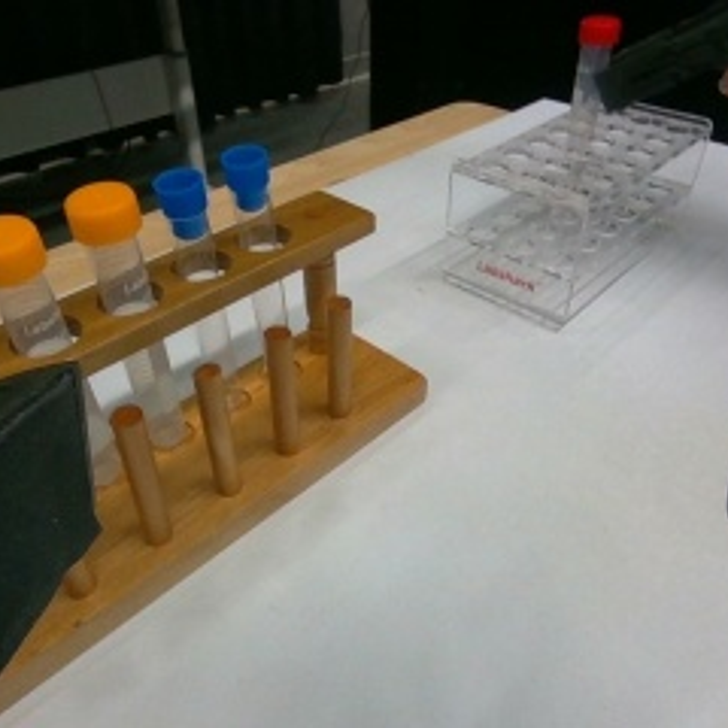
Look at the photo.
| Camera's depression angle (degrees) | 39 deg |
